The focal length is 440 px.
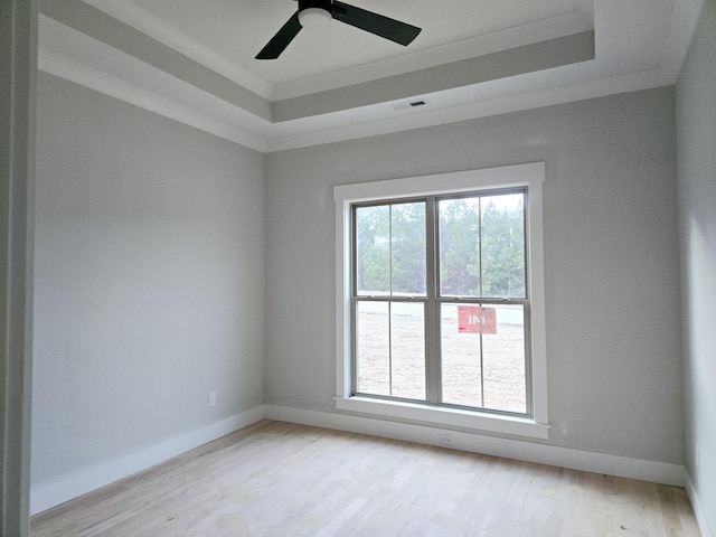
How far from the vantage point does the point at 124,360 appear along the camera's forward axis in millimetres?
3117

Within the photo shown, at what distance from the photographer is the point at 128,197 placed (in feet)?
10.4

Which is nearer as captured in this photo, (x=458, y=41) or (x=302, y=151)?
(x=458, y=41)

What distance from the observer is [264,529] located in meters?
2.42

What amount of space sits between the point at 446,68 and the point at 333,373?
8.93 ft

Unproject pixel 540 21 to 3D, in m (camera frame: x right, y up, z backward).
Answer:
(1.18, 1.59, -2.87)

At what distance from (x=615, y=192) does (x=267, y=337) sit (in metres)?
3.23

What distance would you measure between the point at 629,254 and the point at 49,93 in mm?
3864

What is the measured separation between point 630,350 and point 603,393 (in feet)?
1.14

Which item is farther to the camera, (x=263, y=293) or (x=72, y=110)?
(x=263, y=293)

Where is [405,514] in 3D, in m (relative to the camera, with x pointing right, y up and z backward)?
(0.28, -1.43, -2.58)

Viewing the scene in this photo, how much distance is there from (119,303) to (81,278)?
12.5 inches

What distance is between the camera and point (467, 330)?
3666 millimetres

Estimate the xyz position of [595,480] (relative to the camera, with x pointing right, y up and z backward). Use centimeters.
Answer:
(159, -142, -296)

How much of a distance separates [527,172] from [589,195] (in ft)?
1.49

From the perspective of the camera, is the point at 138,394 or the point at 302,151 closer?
the point at 138,394

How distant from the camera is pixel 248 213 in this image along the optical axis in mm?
4281

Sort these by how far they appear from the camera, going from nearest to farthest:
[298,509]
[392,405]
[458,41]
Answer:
[298,509]
[458,41]
[392,405]

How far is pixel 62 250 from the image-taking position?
2.75m

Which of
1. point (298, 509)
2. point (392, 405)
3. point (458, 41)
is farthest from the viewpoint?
point (392, 405)

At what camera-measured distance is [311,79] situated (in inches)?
145

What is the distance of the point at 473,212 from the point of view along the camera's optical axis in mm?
3660

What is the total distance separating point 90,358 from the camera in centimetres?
289
